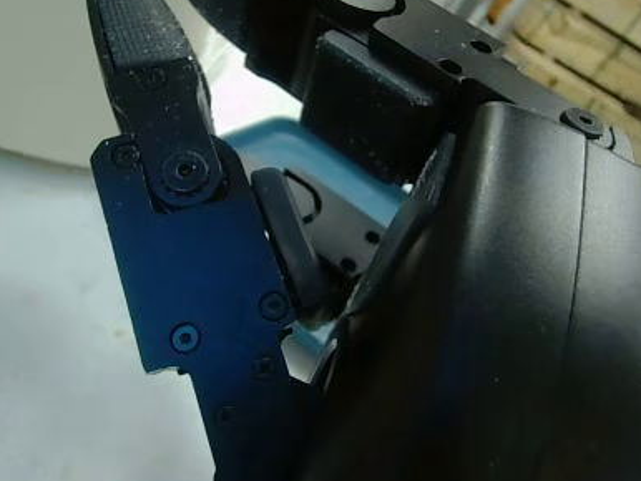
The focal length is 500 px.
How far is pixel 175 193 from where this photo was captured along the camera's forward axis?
3.01 inches

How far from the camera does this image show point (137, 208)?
0.251 ft

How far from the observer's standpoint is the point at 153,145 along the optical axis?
0.077 meters

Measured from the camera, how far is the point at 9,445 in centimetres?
16.0
